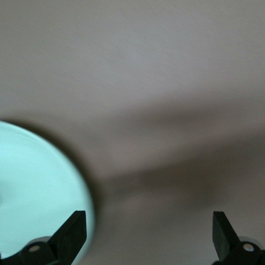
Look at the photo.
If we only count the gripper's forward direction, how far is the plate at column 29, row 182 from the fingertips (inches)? about 3.1 inches
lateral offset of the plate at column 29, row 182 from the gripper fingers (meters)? left 0.143 meters
